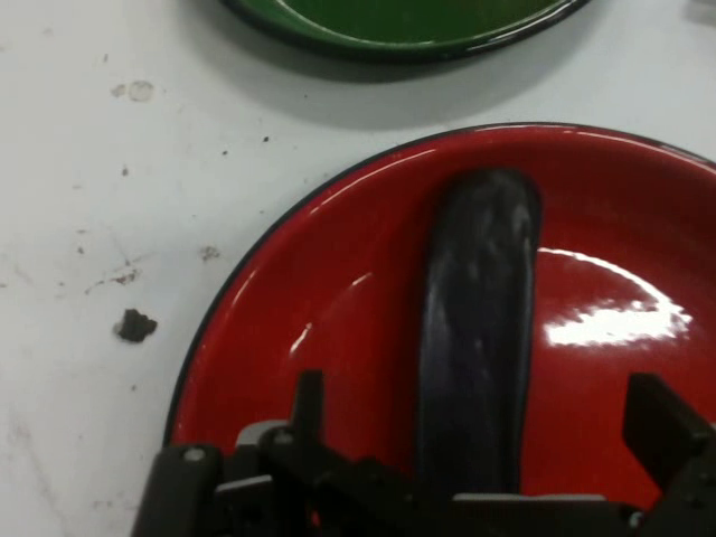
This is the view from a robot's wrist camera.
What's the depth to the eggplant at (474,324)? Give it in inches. Approx. 8.7 inches
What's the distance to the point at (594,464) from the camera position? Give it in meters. Approx. 0.240 meters
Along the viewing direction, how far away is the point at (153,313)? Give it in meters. Approx. 0.277 meters
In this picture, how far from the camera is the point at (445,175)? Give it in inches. Approx. 9.9 inches
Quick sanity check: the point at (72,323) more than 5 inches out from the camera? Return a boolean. True
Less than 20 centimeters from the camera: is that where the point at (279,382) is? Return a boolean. False
